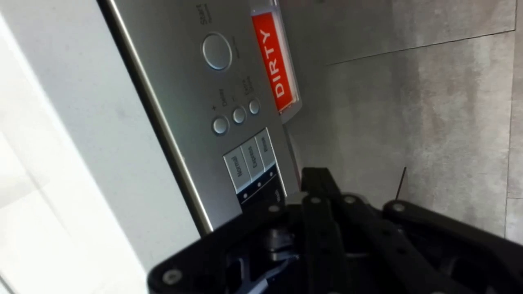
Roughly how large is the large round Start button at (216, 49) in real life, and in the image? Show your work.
Real span: about 2.2 cm
Endpoints: (210, 33), (223, 69)
Span in the image = sqrt((223 - 210)^2 + (69 - 33)^2) = 38 px
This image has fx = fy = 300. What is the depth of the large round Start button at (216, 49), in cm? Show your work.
Depth = focal length * real span / span in the image = 300 * 2.2 / 38 = 17.4 cm
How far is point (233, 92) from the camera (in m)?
0.192
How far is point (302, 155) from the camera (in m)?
1.076
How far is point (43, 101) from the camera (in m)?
0.117
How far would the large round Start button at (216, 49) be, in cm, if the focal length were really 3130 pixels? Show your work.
Depth = focal length * real span / span in the image = 3130 * 2.2 / 38 = 181.2 cm
